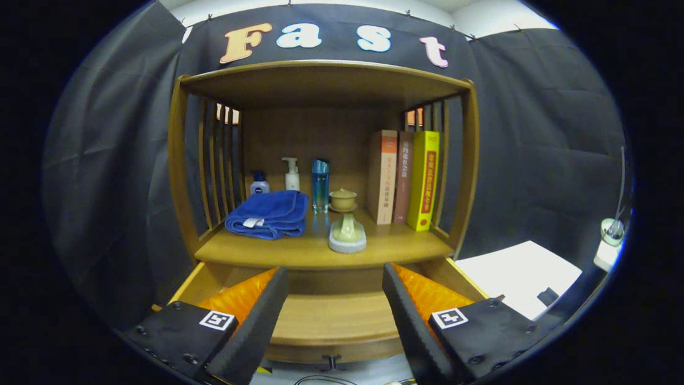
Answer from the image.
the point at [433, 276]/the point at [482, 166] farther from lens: the point at [482, 166]
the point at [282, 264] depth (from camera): 0.332m
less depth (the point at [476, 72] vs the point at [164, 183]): the point at [164, 183]
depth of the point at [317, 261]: 0.353m
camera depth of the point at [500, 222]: 1.131m
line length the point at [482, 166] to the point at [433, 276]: 0.953m
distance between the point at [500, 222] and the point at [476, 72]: 1.196m
